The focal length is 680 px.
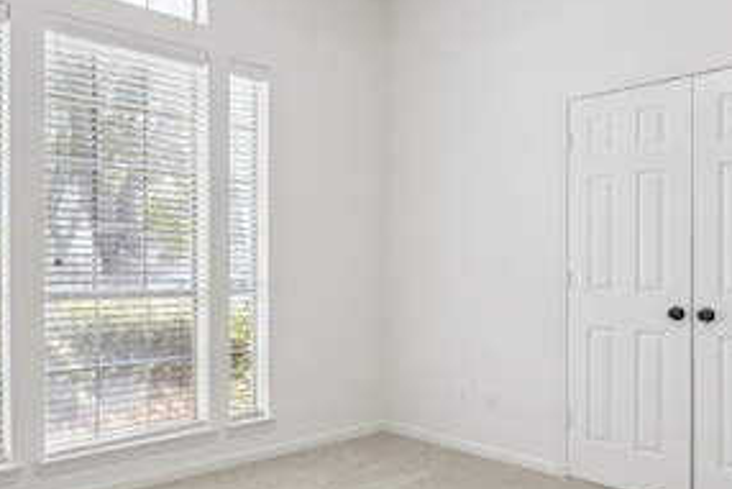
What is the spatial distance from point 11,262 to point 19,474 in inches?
39.8

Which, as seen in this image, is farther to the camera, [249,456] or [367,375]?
[367,375]

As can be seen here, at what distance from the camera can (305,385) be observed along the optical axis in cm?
441

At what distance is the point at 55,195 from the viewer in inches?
130

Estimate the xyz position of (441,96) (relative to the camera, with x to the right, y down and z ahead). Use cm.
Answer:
(48, -97, 467)

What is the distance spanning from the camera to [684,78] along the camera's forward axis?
3.54 metres

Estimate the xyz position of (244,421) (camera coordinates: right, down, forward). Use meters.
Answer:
(-0.75, 1.08, 4.04)

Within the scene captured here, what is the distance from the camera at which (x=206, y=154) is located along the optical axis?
393 centimetres

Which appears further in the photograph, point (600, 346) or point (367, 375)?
point (367, 375)

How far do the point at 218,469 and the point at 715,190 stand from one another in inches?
118

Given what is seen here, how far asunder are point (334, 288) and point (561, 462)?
179 centimetres

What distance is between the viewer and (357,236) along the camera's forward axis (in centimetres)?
481

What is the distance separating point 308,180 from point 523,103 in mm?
1407

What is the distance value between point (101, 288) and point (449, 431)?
2.41 m

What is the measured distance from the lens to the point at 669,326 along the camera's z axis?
3.55m

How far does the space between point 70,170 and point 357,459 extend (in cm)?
235

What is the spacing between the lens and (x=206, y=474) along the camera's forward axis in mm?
3768

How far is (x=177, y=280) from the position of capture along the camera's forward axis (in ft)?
12.5

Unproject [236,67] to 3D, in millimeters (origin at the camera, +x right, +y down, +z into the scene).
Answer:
(-789, -1040, 4113)

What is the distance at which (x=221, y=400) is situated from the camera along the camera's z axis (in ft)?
12.9
